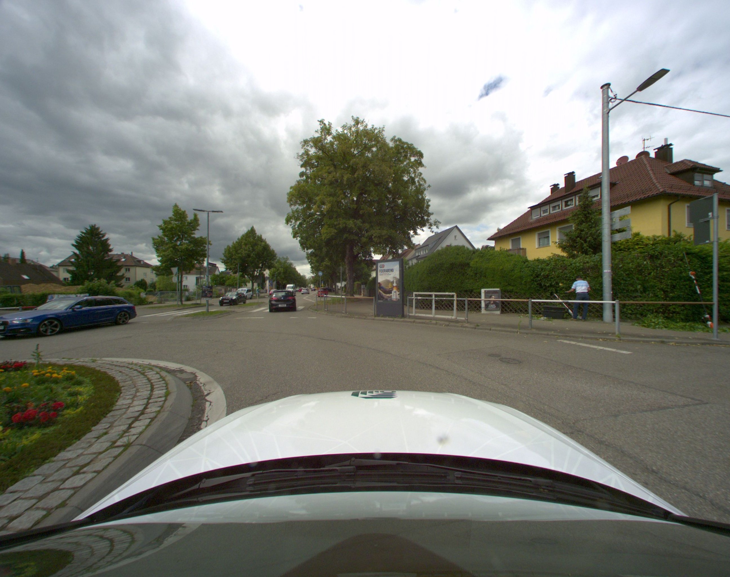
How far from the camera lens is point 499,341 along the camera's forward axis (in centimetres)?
705

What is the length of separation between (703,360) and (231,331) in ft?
40.7

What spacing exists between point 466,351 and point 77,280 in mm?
101751

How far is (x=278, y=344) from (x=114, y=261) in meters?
101

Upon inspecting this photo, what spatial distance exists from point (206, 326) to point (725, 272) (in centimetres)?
1907

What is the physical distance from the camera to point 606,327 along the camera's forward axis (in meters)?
8.48

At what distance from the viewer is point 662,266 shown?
376 inches

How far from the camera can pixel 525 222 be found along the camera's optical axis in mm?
27500

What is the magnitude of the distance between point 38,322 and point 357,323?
1180 cm

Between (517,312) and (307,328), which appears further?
(517,312)

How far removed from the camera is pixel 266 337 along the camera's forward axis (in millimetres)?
8804

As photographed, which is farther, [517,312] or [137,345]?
[517,312]

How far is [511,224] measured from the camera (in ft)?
98.5

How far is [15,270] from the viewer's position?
56.3 m

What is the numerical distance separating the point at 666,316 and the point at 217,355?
577 inches

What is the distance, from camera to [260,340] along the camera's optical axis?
26.7ft

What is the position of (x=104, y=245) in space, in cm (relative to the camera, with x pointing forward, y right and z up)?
(7459, -7252, 1125)

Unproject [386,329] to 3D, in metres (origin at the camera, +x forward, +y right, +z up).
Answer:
(9.45, 0.57, -1.45)

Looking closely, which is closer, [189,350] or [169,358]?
[169,358]

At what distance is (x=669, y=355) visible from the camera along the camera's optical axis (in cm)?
541

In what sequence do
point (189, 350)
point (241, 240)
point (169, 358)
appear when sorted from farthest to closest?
point (241, 240), point (189, 350), point (169, 358)

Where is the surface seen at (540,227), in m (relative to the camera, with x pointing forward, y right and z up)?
(25.37, 15.77, 5.46)

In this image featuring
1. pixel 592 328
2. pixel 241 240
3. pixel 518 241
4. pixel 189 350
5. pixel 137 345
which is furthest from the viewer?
pixel 241 240
